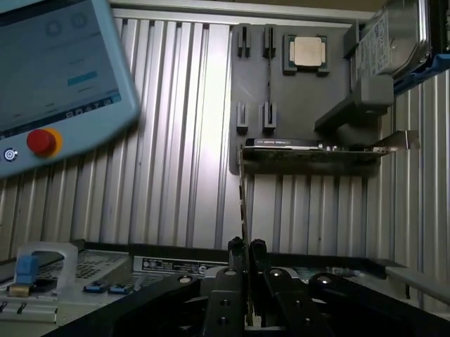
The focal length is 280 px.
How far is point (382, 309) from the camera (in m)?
0.083
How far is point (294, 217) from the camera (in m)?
0.378
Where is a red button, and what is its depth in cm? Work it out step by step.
Location: (41, 142)
Edge pixels: (41, 130), (41, 155)
Apparent size = 155 - 130 = 25 px
Real size ≈ 3.1 cm
Depth = focal length * real size / apparent size = 280 * 3.1 / 25 = 34.7 cm
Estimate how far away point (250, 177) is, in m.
0.384
